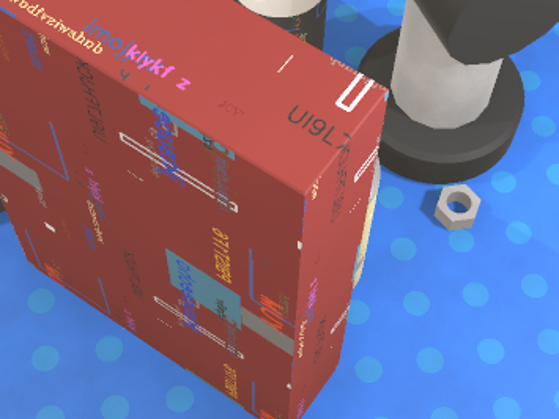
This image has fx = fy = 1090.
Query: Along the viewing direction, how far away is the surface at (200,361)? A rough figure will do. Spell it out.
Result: six hundred twenty-nine millimetres
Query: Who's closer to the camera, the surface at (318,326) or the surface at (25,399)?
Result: the surface at (318,326)
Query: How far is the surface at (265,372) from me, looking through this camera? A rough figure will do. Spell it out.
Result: five hundred seventy-one millimetres
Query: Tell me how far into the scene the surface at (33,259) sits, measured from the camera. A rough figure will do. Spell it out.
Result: six hundred eighty millimetres
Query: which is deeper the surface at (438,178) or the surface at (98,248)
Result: the surface at (438,178)
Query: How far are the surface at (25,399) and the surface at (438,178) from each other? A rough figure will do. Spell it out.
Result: two hundred ninety-six millimetres
